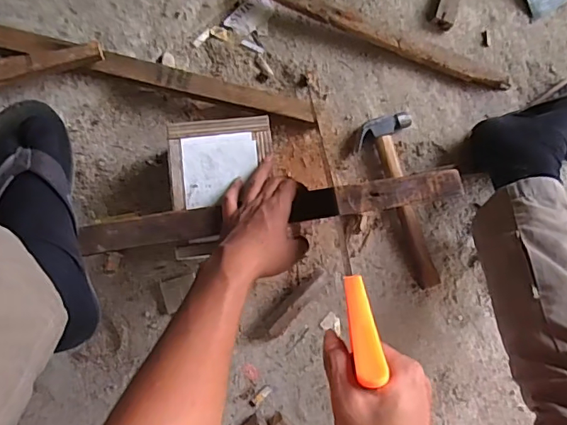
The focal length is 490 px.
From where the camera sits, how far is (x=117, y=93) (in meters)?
0.652

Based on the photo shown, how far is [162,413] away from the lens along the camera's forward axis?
0.919 ft

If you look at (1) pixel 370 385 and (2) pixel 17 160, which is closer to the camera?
(1) pixel 370 385

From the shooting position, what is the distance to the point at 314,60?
70.4 centimetres

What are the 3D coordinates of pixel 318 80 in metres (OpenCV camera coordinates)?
(0.049, -0.189, 0.698)

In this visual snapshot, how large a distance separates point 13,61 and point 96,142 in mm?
132

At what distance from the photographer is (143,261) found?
2.106 feet

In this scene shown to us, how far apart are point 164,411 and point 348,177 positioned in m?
0.479

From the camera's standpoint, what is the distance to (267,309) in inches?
26.09

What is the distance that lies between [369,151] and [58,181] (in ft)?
1.337

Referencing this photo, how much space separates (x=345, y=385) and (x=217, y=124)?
34.3cm

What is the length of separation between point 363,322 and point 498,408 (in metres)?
0.447

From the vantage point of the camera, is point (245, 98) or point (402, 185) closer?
point (402, 185)

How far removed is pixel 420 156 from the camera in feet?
2.348

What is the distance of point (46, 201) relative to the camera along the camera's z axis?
0.477 meters

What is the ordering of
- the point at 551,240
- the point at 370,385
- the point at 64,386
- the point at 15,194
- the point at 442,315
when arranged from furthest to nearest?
1. the point at 442,315
2. the point at 64,386
3. the point at 551,240
4. the point at 15,194
5. the point at 370,385

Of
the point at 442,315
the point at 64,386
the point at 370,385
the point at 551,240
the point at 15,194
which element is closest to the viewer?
the point at 370,385

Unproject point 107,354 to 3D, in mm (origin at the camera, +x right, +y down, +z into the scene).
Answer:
(-227, 183, 630)

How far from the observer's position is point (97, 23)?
63.8 cm

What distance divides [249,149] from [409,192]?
0.625 feet

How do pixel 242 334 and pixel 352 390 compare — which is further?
pixel 242 334

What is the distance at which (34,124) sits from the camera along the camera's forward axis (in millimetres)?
517

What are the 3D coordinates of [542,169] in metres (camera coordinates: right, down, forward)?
(0.323, -0.054, 0.611)
